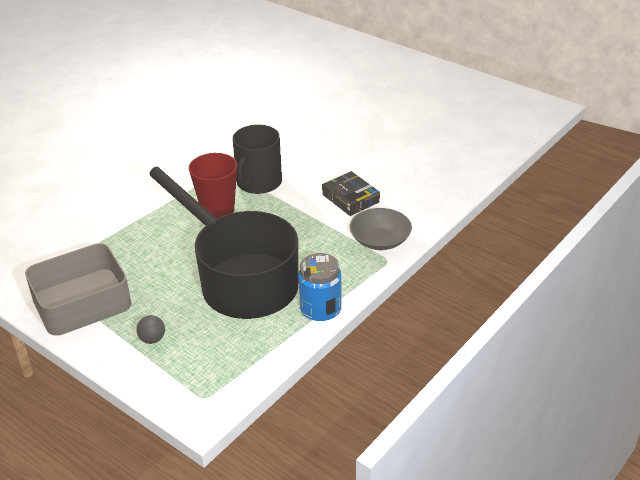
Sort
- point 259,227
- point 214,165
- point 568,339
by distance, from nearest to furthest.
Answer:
point 568,339 < point 259,227 < point 214,165

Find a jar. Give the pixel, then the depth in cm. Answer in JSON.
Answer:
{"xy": [320, 287], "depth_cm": 145.7}

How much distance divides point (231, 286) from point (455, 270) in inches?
65.80

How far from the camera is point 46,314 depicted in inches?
57.88

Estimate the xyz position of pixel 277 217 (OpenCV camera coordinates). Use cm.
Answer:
(-7.2, -3.8, 157.4)

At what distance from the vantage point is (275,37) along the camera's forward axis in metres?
2.31

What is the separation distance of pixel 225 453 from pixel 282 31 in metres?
1.11

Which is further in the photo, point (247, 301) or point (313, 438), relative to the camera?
point (313, 438)

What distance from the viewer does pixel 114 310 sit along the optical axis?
1525 mm

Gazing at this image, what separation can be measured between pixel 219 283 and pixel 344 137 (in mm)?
579

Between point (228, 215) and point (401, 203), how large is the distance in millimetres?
357

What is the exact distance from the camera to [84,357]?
1458mm

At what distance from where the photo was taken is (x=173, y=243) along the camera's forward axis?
5.498ft

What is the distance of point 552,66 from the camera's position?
3682 mm

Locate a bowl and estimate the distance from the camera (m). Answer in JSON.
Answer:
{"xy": [380, 228], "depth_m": 1.690}

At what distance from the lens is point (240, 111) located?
2.03 m

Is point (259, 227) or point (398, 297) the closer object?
point (259, 227)

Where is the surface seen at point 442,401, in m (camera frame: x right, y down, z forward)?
(0.147, 0.193, 1.112)

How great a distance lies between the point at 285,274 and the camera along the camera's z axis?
4.906 ft
